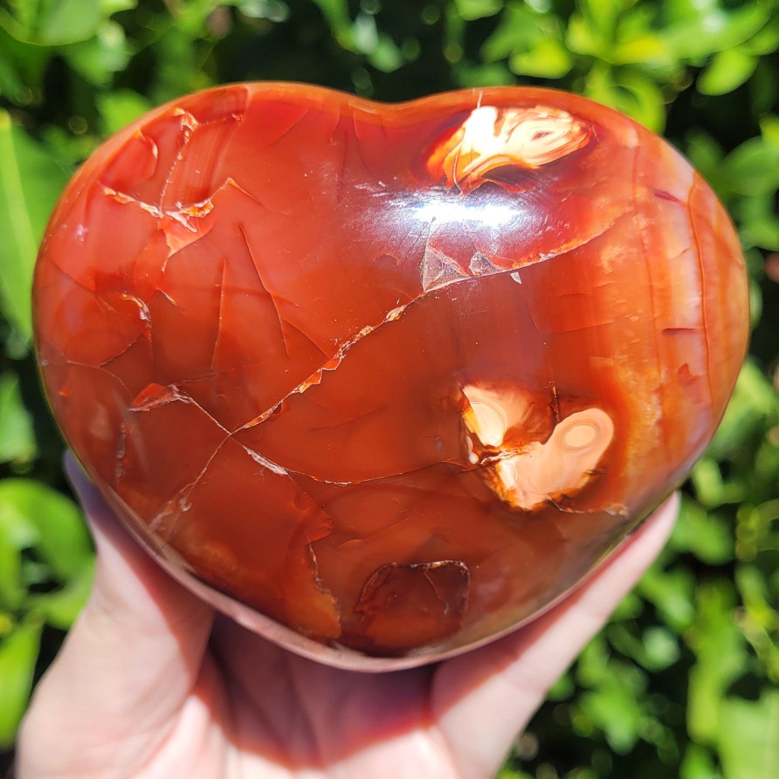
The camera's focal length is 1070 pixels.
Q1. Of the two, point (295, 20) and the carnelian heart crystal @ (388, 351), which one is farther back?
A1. Point (295, 20).

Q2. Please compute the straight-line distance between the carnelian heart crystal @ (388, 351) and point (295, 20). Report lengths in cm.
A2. 10.6 cm.

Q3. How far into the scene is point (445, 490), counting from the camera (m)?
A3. 0.182 m.

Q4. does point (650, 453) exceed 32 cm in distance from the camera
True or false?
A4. False.

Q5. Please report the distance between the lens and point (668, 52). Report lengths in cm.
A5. 22.7 cm.

